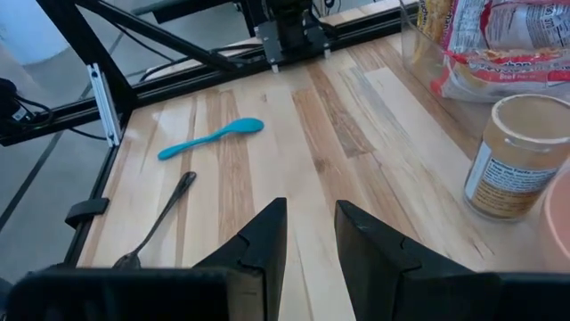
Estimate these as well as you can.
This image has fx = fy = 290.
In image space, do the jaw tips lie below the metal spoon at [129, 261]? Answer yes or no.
no
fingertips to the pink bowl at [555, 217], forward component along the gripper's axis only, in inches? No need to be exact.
4 inches
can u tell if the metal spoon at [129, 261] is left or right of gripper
left
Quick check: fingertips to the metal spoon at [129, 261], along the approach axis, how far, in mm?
168 millimeters
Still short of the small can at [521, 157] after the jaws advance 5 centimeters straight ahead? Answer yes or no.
yes
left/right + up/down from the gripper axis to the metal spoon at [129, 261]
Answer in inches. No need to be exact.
7 inches to the left / 6 inches down
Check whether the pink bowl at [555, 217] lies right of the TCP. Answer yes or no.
yes
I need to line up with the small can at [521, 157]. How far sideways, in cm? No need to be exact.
17 centimeters to the right
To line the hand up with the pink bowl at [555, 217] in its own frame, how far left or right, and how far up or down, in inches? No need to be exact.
7 inches to the right / 2 inches down
